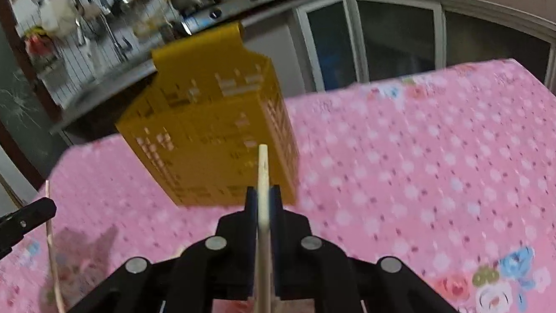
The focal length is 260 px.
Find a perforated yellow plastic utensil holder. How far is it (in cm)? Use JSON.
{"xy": [215, 135], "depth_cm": 21.3}
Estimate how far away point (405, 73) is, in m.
1.110
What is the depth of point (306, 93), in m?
1.395
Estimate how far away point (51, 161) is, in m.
1.257
